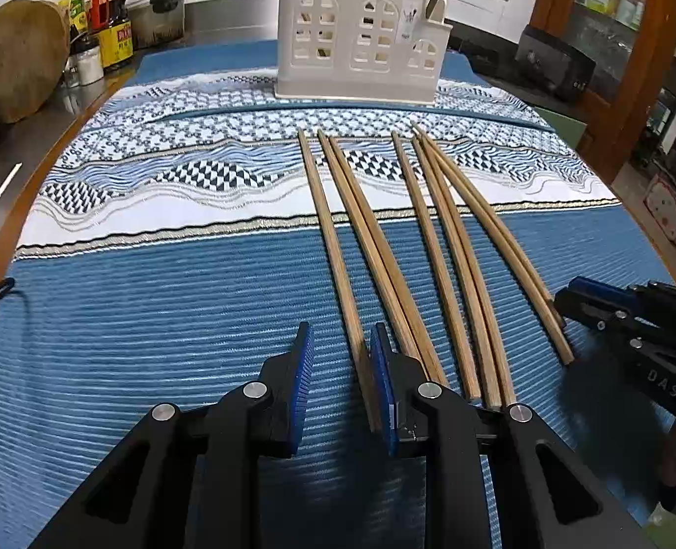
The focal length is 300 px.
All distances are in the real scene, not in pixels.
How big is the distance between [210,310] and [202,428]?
84mm

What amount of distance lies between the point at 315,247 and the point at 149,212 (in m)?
0.116

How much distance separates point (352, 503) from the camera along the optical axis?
0.318 ft

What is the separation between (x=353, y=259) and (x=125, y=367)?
135 mm

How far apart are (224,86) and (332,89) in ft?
0.466

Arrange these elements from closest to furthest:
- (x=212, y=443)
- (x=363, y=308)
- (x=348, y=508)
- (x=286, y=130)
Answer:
1. (x=212, y=443)
2. (x=348, y=508)
3. (x=363, y=308)
4. (x=286, y=130)

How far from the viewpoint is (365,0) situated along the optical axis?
20.3 cm

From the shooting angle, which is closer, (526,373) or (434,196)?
(526,373)

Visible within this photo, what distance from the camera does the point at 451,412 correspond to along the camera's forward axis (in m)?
0.069

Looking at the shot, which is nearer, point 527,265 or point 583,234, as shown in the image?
point 527,265

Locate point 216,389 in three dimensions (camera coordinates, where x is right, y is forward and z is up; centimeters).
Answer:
(-5.3, 11.9, -5.1)

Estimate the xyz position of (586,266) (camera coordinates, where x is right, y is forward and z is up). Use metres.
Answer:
(0.209, 0.194, 0.003)

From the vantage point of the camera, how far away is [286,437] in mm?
68

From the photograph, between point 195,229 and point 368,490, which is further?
point 195,229

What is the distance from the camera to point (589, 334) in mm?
155

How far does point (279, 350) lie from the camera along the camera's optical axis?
0.441 ft

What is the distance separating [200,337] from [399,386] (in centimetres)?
9.6

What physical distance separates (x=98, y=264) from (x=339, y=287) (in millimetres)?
148

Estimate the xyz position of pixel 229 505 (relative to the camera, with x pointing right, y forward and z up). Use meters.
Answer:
(-0.020, 0.042, -0.044)

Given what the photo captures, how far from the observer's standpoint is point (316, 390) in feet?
0.411

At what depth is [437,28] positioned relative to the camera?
23.7cm

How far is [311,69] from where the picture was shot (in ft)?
0.855

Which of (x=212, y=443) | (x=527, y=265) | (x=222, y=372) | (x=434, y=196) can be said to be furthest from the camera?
(x=434, y=196)
